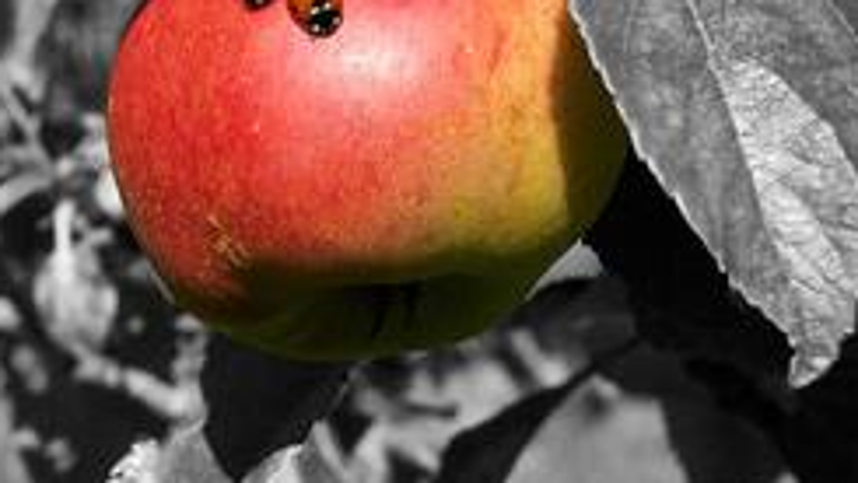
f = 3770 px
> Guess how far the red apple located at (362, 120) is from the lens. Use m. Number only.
0.519
